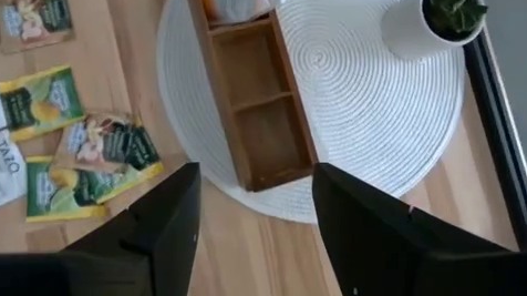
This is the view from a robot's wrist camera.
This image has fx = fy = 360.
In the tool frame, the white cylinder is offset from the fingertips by 7.3 inches right, 0.5 inches up and 11.0 inches forward.
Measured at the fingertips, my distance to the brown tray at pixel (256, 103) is 10.0 inches.
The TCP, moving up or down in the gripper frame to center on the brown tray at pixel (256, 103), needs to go 2.4 inches down.
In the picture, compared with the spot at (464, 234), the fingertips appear higher.
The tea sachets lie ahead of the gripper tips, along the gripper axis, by 9.6 inches.
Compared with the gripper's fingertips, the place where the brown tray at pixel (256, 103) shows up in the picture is higher.
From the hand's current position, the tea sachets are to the left.
